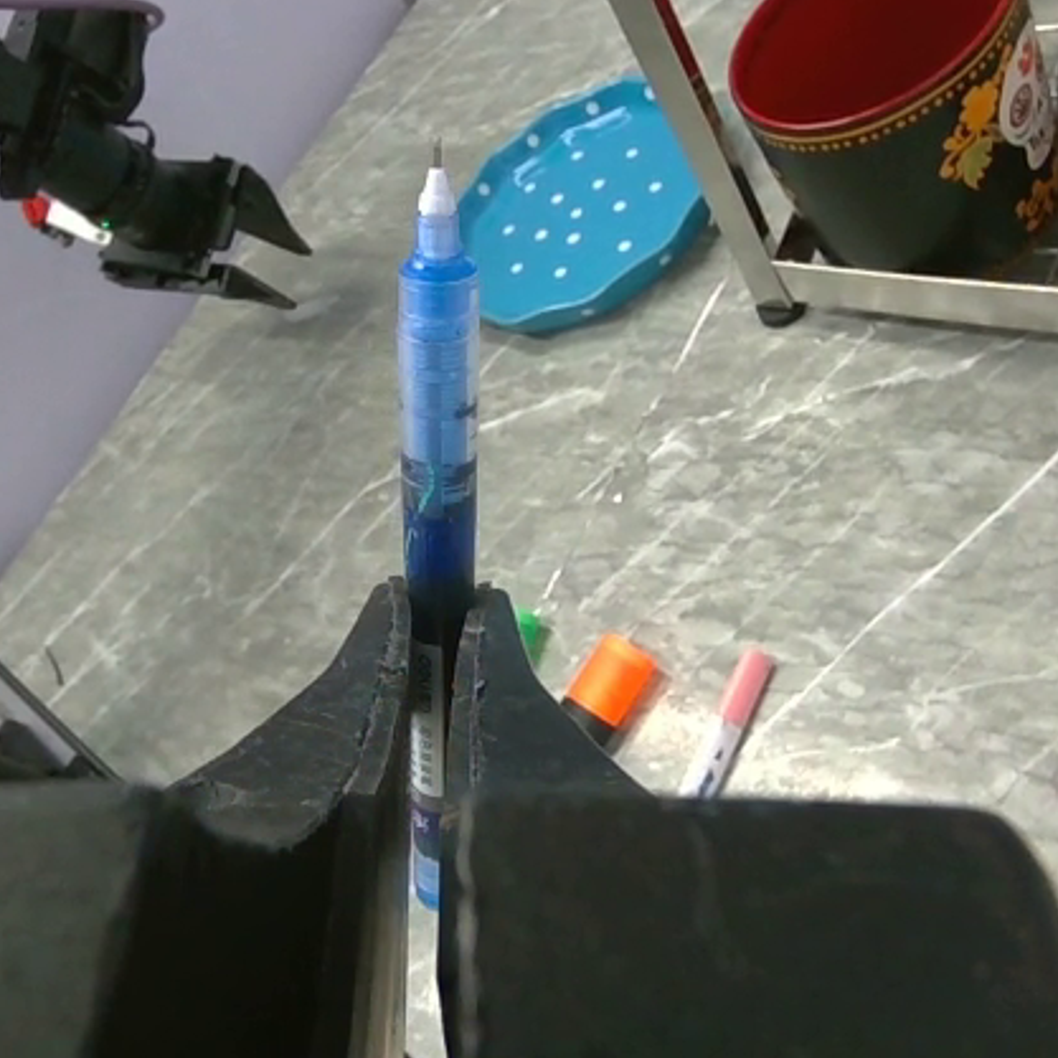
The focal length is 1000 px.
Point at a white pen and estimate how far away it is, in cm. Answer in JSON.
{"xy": [709, 770], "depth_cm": 38.2}
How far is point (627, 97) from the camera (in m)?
0.636
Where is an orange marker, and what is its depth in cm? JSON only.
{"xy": [607, 688], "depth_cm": 41.5}
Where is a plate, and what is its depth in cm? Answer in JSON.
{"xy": [579, 211], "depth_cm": 61.2}
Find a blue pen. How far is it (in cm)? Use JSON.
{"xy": [440, 287], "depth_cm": 11.1}
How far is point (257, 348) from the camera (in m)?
0.764
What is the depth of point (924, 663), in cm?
36.5
